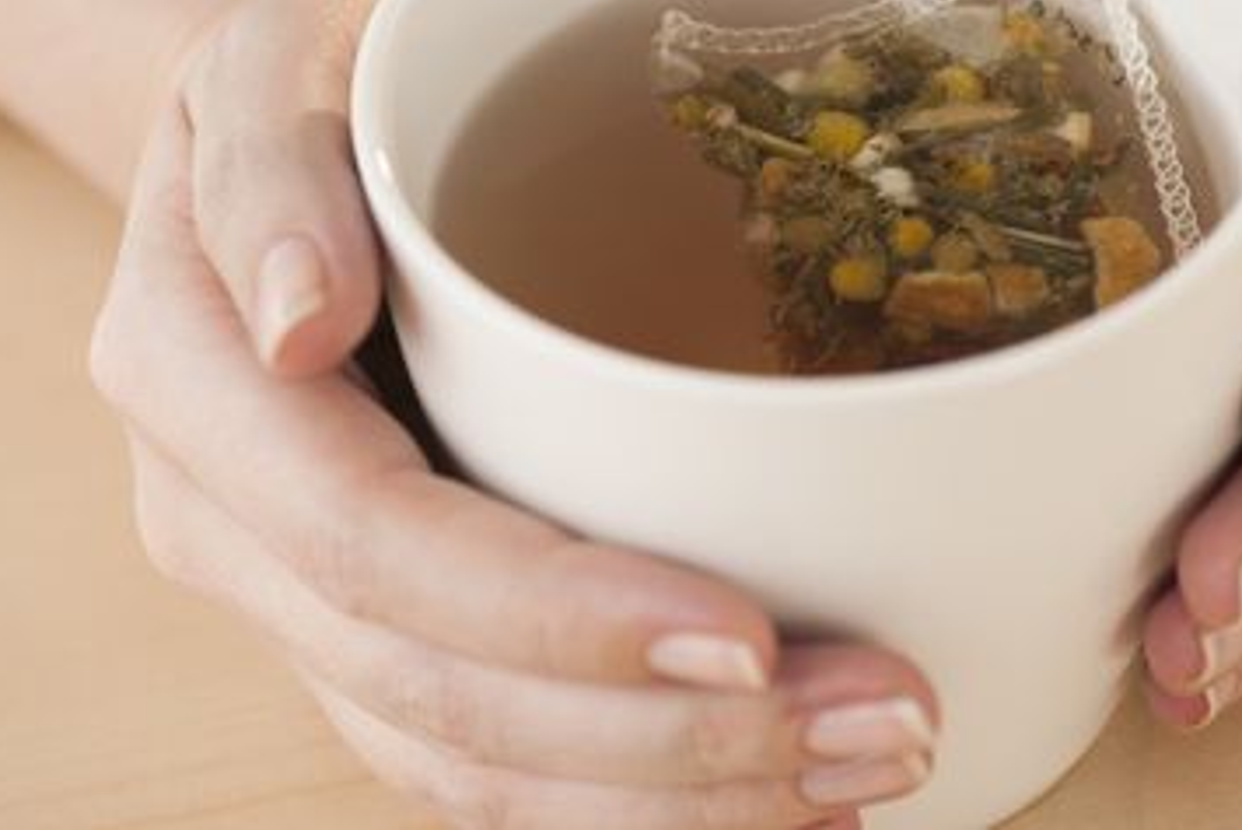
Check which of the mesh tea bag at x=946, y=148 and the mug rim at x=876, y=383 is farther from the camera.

The mesh tea bag.

